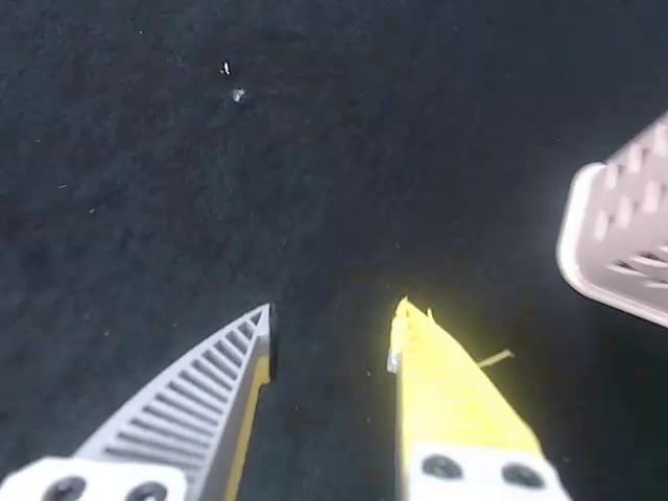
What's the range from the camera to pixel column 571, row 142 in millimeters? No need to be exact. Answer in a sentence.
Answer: The camera is 265 mm from pixel column 571, row 142.
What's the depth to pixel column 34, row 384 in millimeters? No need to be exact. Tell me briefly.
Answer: 209 mm or so.
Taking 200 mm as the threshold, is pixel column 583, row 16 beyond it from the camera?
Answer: Yes.
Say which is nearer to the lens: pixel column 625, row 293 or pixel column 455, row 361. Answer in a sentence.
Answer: The closer one is pixel column 455, row 361.
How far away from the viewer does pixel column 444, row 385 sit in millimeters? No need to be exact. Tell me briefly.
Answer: Maybe 99 mm.
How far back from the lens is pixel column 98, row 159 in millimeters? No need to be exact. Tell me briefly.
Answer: Close to 237 mm.
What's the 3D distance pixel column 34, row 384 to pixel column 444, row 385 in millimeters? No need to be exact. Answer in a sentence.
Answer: It comes to 193 mm.
